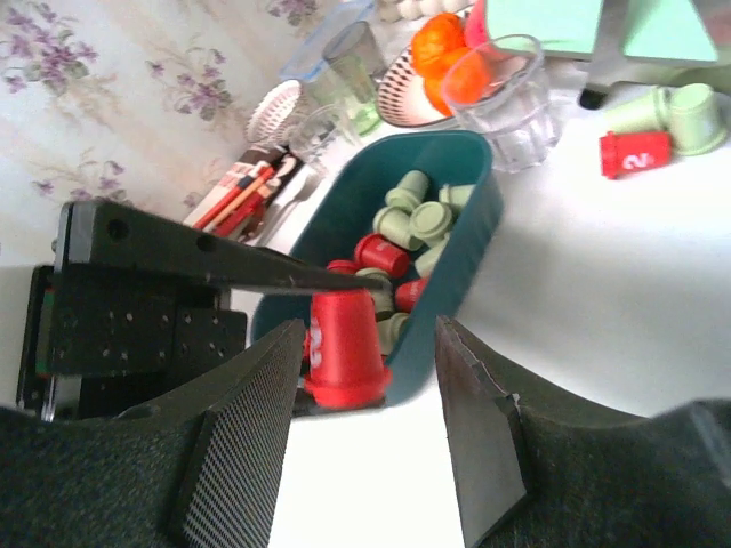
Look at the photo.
Query: What would the camera-frame (x right, y down, z forward) coordinates of the red coffee capsule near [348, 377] be, in mm, if you shifted the origin to the gripper's fingertips?
Result: (-2, 21, 26)
